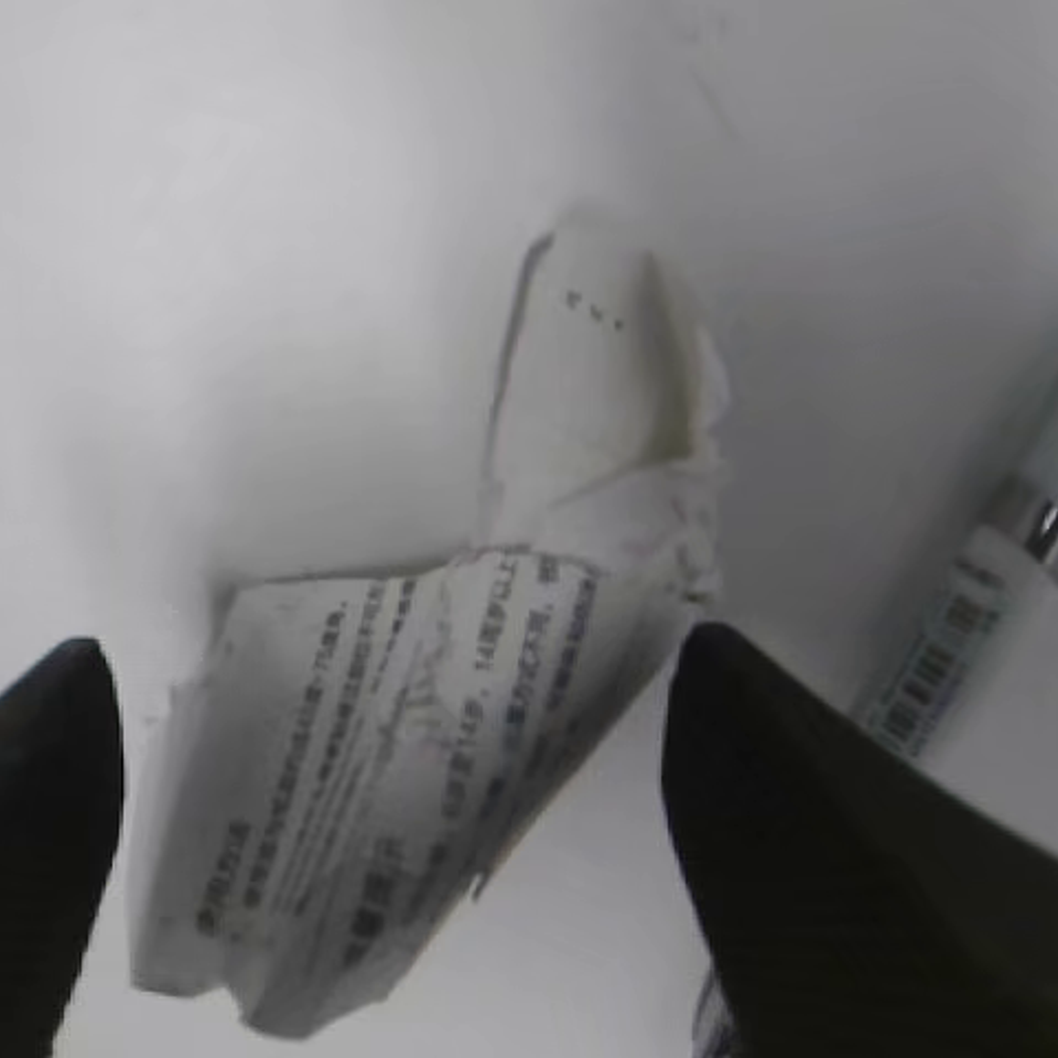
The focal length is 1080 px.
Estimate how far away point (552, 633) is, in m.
0.11
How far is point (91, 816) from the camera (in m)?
0.11
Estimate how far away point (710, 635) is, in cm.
11.5
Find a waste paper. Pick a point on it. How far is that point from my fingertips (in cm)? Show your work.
Where the fingertips would meet: pixel (399, 715), depth ~ 12.1 cm
Waste paper: pixel (439, 739), depth ~ 10.7 cm
Forward = object depth - fingertip depth = 10.7 - 12.1 = -1.4 cm
Right of the fingertips ~ 0.4 cm
Down from the fingertips ~ -0.1 cm
Straight-line distance = sqrt(forward**2 + right**2 + down**2) = sqrt((-1.4)**2 + 0.4**2 + (-0.1)**2) = 1.5 cm
